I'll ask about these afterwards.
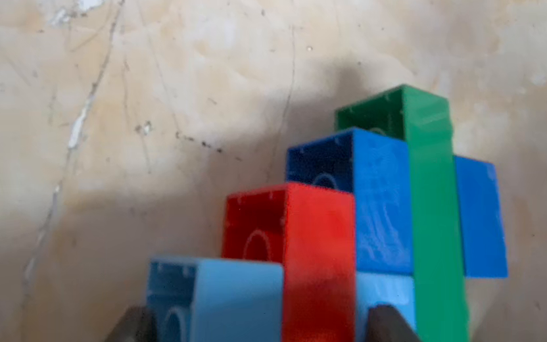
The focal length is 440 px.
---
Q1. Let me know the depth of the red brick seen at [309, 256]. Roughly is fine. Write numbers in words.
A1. Ninety-eight millimetres.

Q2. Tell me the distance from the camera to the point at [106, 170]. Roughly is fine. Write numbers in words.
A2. One hundred eight millimetres.

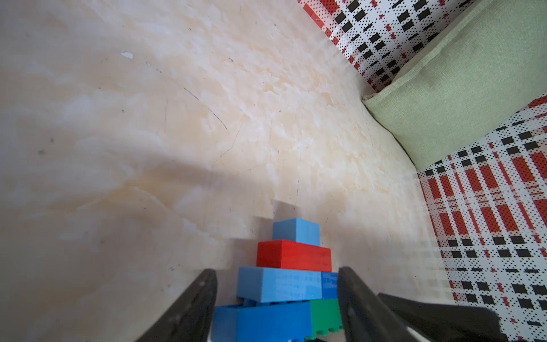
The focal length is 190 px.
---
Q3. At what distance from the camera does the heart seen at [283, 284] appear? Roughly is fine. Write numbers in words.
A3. One hundred thirty-eight millimetres.

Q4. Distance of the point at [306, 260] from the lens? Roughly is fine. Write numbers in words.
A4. One hundred sixty millimetres.

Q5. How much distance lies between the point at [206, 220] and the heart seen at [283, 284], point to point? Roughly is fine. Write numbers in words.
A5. Seventy-one millimetres.

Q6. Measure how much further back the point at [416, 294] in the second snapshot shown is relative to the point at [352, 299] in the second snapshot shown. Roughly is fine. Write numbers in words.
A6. Two hundred eighty millimetres.

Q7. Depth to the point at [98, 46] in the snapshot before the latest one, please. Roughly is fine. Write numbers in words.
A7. One hundred nine millimetres.

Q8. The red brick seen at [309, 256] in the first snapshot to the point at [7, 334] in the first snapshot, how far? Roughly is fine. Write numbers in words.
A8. Sixty-four millimetres.

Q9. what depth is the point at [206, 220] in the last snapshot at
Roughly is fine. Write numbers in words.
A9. One hundred forty-five millimetres.

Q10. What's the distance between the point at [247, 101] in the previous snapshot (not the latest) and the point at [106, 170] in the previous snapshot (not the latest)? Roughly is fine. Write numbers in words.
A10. Forty-five millimetres.

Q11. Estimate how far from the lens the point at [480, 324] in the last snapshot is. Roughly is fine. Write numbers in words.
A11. One hundred forty-five millimetres.

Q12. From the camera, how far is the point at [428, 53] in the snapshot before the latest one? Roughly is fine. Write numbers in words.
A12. One hundred eighty-two millimetres.

